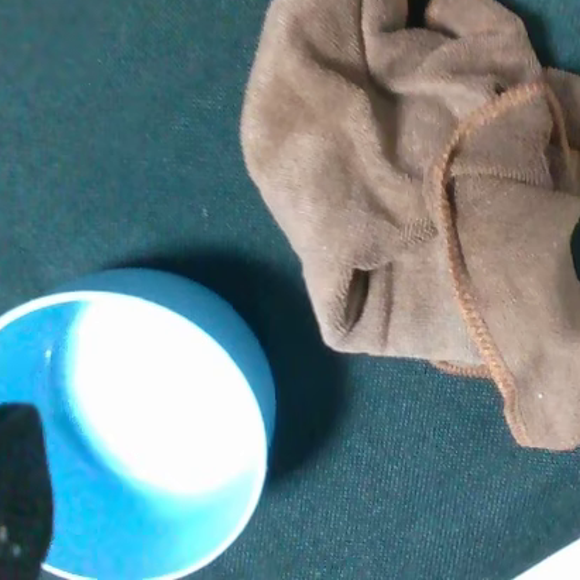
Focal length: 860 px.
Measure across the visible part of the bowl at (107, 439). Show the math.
True span ≈ 11.3 cm
Edge pixels: (37, 299), (222, 552)
Span in pixels = √((222 − 37)² + (552 − 299)²) = 313 px
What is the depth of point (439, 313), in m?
0.293
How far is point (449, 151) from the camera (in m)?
0.272
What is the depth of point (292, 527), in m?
0.376
